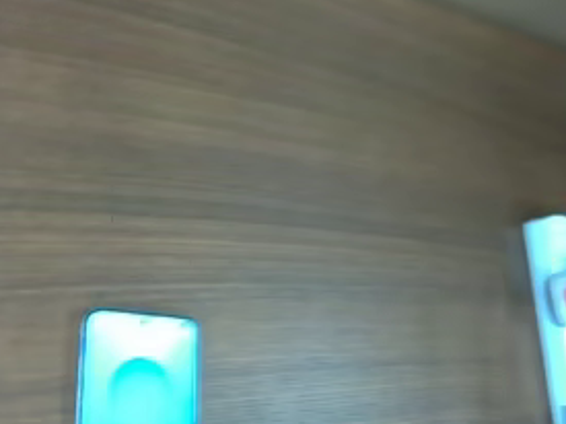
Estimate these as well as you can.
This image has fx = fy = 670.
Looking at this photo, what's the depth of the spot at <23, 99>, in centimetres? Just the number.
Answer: 37.7
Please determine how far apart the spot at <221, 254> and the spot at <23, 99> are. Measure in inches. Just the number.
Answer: 5.9
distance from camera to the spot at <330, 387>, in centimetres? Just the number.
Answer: 45.5
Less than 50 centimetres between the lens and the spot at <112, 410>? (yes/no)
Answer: yes
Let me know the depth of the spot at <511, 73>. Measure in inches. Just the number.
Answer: 27.7
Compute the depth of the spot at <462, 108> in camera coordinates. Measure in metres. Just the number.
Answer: 0.636
